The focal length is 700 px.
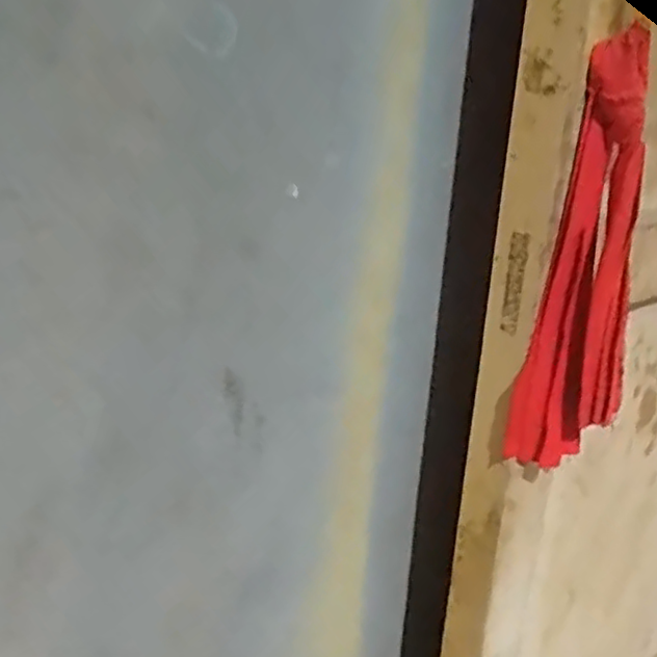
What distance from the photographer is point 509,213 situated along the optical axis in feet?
1.754

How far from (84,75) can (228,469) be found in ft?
0.868

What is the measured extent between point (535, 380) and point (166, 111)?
1.128ft

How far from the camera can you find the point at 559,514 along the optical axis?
69.0 centimetres

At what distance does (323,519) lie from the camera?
565 mm

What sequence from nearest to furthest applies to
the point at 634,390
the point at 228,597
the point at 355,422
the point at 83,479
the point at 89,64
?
the point at 89,64 < the point at 83,479 < the point at 228,597 < the point at 355,422 < the point at 634,390

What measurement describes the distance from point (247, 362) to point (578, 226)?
0.861 ft

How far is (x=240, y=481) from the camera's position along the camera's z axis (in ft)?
1.601

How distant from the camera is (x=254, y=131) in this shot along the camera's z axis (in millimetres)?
416

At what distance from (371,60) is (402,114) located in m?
0.060

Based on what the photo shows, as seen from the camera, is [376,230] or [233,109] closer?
[233,109]

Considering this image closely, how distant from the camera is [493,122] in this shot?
1.918 feet

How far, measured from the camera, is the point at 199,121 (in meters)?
0.384

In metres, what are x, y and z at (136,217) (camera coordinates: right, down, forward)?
(-0.099, -0.057, 0.360)

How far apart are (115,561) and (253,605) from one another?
140 mm

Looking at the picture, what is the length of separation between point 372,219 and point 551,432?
0.728ft

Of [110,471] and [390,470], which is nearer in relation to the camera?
[110,471]

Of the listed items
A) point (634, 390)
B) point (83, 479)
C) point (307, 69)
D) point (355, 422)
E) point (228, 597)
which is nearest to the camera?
point (83, 479)

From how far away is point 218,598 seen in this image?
0.492 meters

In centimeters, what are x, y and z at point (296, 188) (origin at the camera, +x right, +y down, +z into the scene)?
(-2.1, -9.0, 45.3)

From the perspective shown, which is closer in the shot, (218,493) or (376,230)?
(218,493)

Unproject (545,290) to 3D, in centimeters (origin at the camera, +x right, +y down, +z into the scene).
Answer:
(16.3, -2.8, 53.1)

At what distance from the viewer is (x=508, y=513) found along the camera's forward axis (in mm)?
583
